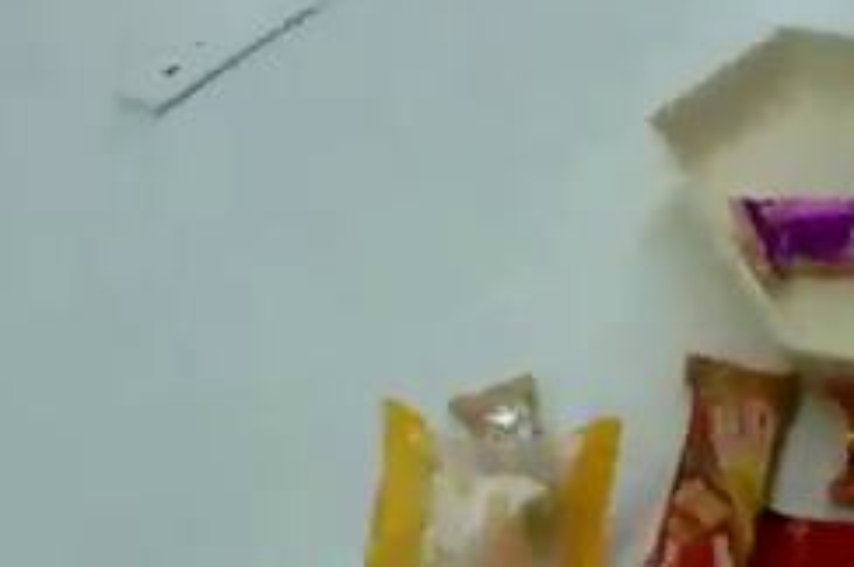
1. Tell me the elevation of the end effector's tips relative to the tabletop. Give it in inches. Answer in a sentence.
The drop is 2.8 in.
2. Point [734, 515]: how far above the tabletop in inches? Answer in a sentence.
It's 0.6 in up.
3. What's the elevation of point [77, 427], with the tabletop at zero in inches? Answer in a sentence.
It's 0.0 in up.
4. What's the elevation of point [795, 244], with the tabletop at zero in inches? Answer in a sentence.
It's 0.7 in up.
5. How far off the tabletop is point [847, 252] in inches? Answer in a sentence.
Its height is 0.7 in.
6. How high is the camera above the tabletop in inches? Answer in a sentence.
The camera is at 7.7 in.
